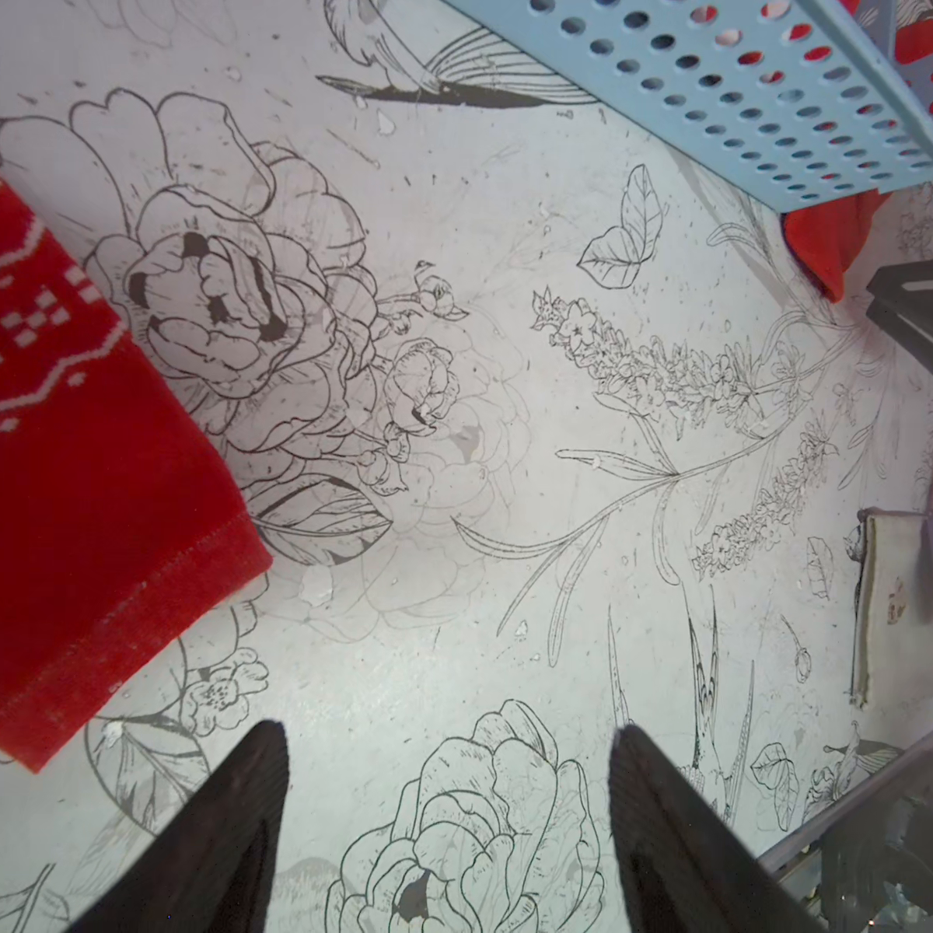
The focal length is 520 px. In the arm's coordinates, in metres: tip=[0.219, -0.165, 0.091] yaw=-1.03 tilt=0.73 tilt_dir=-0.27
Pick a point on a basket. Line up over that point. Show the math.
Basket: pixel (774, 89)
Where the gripper would land: (308, 632)
Gap right in the image: about 0.161 m
Gap up in the image: about 0.183 m
Image right, in the arm's axes = (cos(yaw), sin(yaw)) = (cos(-1.03), sin(-1.03)) = (0.515, -0.857)
Image up, in the arm's axes = (-sin(yaw), cos(yaw)) = (0.857, 0.515)
Move = gap right * image right + gap up * image up = 0.161 * (0.515, -0.857) + 0.183 * (0.857, 0.515) = (0.240, -0.044) m
Goal = tip + move = (0.219, -0.165) + (0.240, -0.044) = (0.459, -0.209) m
Distance to move = sqrt(0.240^2 + (-0.044)^2) = 0.244 m
Lined up to begin with (within 0.02 m)? 0.244 >= 0.02, so no
